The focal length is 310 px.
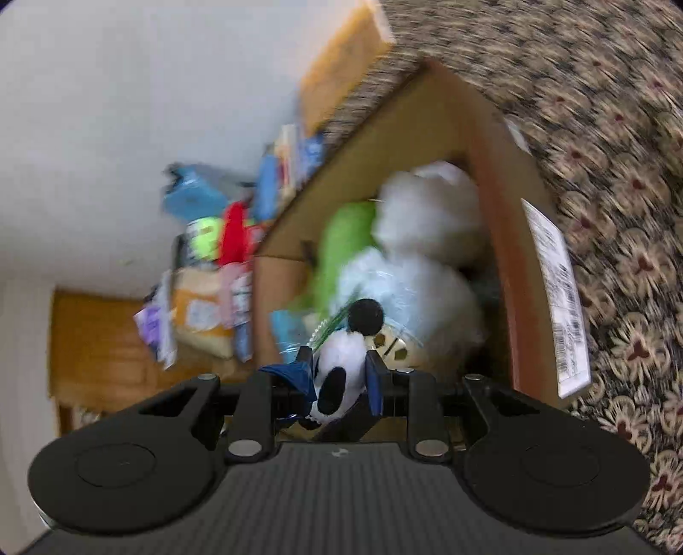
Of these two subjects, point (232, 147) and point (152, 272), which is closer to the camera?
point (232, 147)

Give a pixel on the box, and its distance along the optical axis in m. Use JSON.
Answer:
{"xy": [504, 238], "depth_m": 0.111}

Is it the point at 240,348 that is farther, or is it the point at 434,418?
the point at 240,348

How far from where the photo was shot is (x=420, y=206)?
6.93 inches

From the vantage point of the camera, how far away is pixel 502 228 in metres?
0.11

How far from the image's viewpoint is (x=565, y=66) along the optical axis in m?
0.16

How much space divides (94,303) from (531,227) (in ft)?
9.14

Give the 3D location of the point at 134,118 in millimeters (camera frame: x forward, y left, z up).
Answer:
(616, 532, 410)

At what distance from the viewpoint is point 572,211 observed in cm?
16.5

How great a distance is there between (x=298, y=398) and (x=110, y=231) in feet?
4.89

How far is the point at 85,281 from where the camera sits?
1.71m

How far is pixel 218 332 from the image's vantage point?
2.864 feet

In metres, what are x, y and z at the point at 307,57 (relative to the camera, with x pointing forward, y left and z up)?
(0.548, 0.069, 0.459)

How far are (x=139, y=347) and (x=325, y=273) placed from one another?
249.4 centimetres

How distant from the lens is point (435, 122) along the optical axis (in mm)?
203

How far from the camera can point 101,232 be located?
1.14 m

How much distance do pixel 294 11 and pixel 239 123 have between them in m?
0.35

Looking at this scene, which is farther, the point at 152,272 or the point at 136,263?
the point at 152,272
